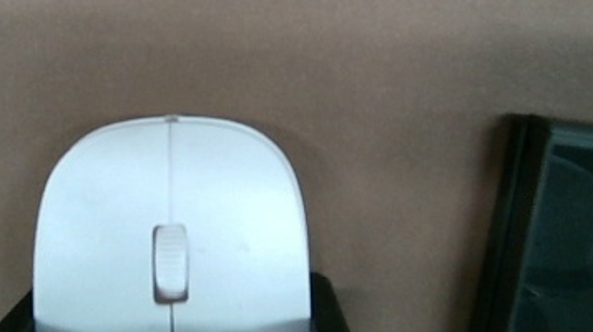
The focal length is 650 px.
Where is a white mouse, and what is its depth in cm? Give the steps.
Pixel: (171, 269)
Endpoints: (34, 297), (308, 297)
Apparent size = 308 - 34 = 274 px
True size ≈ 5.6 cm
Distance from the camera = focal length × true size / apparent size = 650 × 5.6 / 274 = 13.3 cm
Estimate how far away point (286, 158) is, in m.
0.134
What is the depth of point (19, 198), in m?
0.145
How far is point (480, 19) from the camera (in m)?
0.141
